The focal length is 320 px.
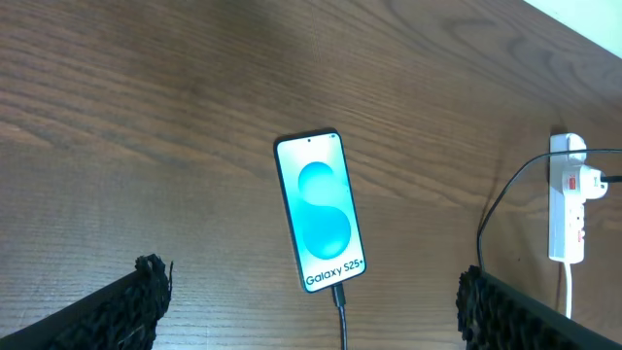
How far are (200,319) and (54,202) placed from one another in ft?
0.494

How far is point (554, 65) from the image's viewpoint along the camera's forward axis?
538mm

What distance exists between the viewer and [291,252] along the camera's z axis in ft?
1.046

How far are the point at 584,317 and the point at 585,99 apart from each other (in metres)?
0.386

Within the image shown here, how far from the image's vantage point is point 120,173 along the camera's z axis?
0.259 m

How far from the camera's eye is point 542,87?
521 millimetres

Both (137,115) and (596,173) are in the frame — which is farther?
(596,173)

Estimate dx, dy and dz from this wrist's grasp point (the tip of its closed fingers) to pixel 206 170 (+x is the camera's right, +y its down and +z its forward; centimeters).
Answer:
(-9.7, -3.8, 19.3)

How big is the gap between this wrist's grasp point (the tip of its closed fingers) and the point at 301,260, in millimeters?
225

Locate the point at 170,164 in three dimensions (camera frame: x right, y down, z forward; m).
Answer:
(-0.126, -0.009, 0.276)

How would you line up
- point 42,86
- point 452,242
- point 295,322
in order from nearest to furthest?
point 42,86
point 295,322
point 452,242

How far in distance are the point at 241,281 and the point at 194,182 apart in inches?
4.02

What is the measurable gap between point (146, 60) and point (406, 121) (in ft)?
0.948

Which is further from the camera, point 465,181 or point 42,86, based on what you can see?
point 465,181

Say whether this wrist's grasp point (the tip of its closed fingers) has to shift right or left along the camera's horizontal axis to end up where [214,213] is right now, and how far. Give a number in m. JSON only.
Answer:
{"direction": "left", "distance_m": 0.090}

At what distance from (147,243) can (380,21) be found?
35.0cm

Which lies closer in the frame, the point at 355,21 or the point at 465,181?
the point at 355,21

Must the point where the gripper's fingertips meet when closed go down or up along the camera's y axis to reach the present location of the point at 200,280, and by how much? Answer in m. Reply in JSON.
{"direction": "down", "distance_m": 0.060}

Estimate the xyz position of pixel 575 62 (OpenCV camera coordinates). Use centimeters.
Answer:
(47.8, -20.6, 56.9)

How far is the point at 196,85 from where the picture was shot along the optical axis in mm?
288

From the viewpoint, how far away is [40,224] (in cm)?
23.6

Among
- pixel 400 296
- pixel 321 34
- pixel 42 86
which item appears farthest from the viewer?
pixel 400 296

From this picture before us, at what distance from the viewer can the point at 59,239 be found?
0.240 meters

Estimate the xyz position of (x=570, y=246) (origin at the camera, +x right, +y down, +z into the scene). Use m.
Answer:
(0.402, 0.111, 0.489)

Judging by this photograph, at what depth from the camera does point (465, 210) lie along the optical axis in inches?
16.81

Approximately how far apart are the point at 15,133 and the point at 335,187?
0.881 feet

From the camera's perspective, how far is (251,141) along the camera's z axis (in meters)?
0.307
